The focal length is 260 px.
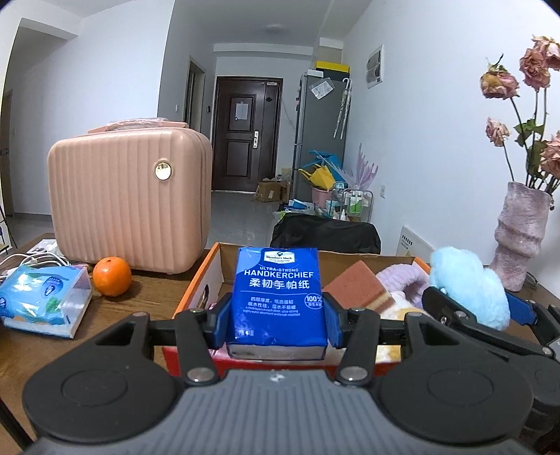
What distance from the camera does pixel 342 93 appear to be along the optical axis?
2565mm

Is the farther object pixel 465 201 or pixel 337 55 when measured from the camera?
pixel 337 55

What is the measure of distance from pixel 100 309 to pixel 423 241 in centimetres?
131.9

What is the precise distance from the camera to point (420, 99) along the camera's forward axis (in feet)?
3.843

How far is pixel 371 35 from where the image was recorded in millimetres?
1792

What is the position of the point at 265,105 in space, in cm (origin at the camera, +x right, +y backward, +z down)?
(-22.4, -419.1, -225.5)

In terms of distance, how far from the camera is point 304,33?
9.782ft

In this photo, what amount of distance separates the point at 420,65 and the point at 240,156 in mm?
3711

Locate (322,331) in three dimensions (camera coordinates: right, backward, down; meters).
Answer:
(0.022, -0.123, 0.049)

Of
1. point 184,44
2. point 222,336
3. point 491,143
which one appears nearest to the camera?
point 222,336

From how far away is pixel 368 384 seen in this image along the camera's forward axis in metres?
0.056

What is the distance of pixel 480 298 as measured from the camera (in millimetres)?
135

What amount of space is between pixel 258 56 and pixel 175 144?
4.541 meters

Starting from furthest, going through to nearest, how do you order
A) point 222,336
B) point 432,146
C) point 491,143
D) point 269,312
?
point 432,146 > point 491,143 > point 269,312 > point 222,336

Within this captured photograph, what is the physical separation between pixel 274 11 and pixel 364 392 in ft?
11.860

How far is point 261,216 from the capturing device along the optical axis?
3448mm

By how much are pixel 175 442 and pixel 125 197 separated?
0.388m

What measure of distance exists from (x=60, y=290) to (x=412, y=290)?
0.469 m

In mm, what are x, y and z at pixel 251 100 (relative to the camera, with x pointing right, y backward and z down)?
(-469, -4160, -2334)

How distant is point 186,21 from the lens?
2182mm

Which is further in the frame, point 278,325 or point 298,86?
point 298,86

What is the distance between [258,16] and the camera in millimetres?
2515

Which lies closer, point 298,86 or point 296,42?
point 296,42
